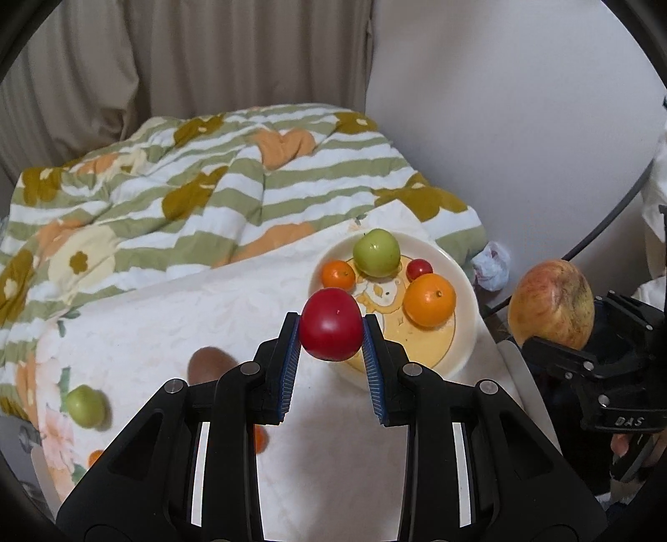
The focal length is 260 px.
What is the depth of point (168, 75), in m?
0.775
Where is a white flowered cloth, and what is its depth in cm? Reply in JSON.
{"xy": [325, 471], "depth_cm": 17.7}
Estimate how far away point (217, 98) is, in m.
1.012
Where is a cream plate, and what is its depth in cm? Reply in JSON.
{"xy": [463, 292], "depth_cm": 28.2}
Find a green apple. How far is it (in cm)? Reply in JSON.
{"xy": [376, 252], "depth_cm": 27.9}
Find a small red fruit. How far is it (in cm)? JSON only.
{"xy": [332, 323], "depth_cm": 10.2}
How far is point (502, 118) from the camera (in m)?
0.547
